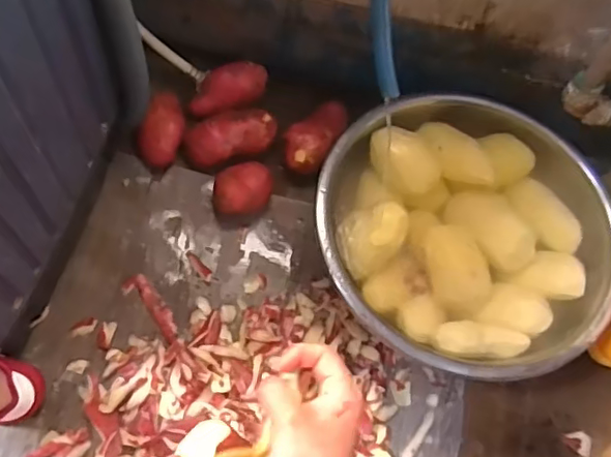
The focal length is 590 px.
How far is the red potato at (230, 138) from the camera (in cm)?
89.0
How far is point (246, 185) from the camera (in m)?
0.83
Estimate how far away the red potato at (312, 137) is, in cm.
89.7
